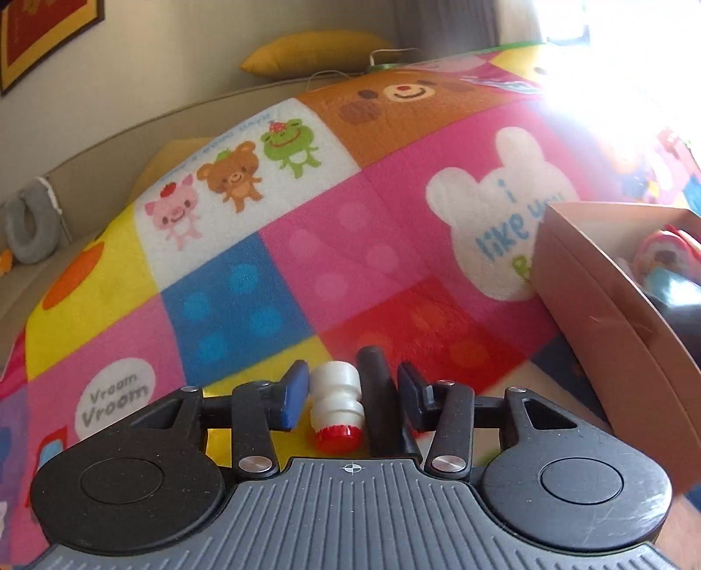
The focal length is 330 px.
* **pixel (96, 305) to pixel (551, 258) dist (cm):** 36.7
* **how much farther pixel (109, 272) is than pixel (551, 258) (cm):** 4.4
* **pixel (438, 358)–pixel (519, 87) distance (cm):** 40.3
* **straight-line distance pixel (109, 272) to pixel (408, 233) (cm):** 26.2
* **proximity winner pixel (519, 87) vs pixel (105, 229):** pixel (105, 229)
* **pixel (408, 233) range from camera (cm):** 24.5
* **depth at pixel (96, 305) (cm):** 22.7
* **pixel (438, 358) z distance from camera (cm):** 18.9
